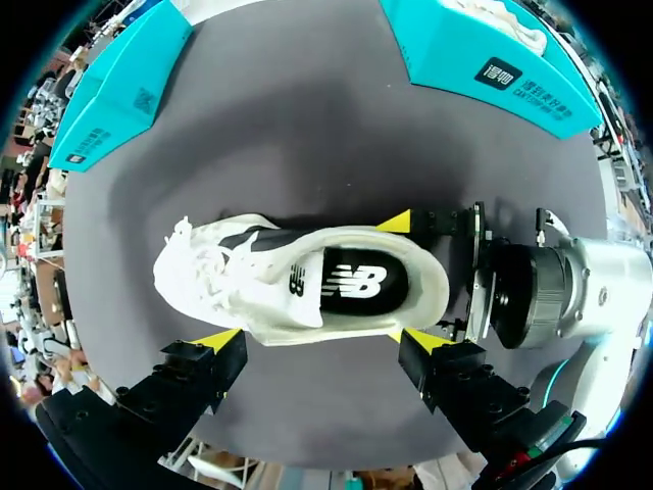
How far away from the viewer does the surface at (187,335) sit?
25.0cm.
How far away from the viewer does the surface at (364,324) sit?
15.4cm.
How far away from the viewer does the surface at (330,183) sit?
22.3cm.
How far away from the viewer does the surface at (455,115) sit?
20.2cm.
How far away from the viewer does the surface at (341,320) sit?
16.4cm.
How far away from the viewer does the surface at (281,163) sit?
22.5cm.
